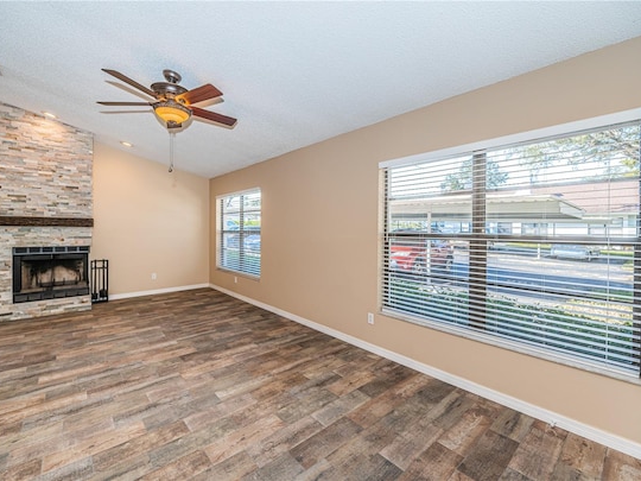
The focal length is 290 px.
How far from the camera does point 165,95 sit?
7.98ft

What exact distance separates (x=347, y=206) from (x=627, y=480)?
2998 millimetres

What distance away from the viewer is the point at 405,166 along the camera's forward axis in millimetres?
3118

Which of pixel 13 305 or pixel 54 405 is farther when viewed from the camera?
pixel 13 305

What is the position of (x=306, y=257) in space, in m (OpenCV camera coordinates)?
(-0.21, 0.24, 4.23)

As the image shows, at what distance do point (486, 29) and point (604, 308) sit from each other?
202 cm

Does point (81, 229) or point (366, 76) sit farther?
point (81, 229)

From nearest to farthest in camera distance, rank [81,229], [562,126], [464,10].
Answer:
[464,10] → [562,126] → [81,229]

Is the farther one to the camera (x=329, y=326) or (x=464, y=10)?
(x=329, y=326)

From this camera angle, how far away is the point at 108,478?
159 cm

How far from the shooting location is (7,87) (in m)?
3.53

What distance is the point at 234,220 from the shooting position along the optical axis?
6072 millimetres

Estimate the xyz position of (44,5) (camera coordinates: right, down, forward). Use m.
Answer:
(-2.11, -1.79, 2.11)

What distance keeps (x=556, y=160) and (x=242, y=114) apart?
3.08m

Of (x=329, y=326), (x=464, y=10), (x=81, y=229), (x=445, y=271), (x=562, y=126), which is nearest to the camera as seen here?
(x=464, y=10)

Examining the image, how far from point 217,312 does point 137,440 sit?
2.93 meters

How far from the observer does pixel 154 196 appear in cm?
597

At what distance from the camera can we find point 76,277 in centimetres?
493

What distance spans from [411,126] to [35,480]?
385 centimetres

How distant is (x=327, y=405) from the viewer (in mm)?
2338

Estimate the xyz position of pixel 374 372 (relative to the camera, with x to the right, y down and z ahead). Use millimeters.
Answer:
(533, 1318, 2903)

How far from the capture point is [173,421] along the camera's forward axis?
209cm

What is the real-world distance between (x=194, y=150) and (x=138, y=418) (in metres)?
4.11
